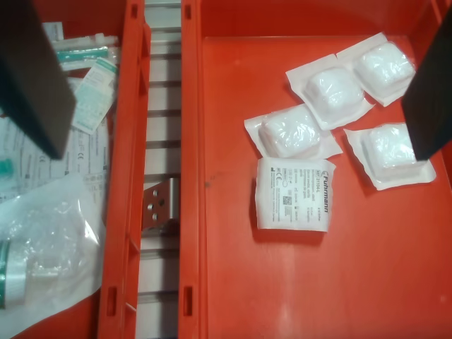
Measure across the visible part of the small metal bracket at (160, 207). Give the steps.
Real size ~ 4.1 cm
Edges: (160, 225), (161, 183)
Size in pixels = sqrt((161 - 160)**2 + (225 - 183)**2) = 42 px
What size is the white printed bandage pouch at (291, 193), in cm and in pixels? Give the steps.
Real size ~ 7.3 cm
Edges: (256, 192), (332, 196)
Size in pixels = sqrt((332 - 256)**2 + (196 - 192)**2) = 76 px
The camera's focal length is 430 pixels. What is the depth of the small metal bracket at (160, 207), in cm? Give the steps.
Distance from the camera = focal length * real size / size in pixels = 430 * 4.1 / 42 = 42.0 cm
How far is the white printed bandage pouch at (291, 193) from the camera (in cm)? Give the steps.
Distance from the camera = focal length * real size / size in pixels = 430 * 7.3 / 76 = 41.3 cm
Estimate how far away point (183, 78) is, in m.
0.41
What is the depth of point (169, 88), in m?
0.49
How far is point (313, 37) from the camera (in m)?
0.53
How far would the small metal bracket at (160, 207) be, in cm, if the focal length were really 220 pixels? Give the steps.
Distance from the camera = focal length * real size / size in pixels = 220 * 4.1 / 42 = 21.5 cm
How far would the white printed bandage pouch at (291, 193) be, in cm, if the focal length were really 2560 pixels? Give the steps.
Distance from the camera = focal length * real size / size in pixels = 2560 * 7.3 / 76 = 245.9 cm
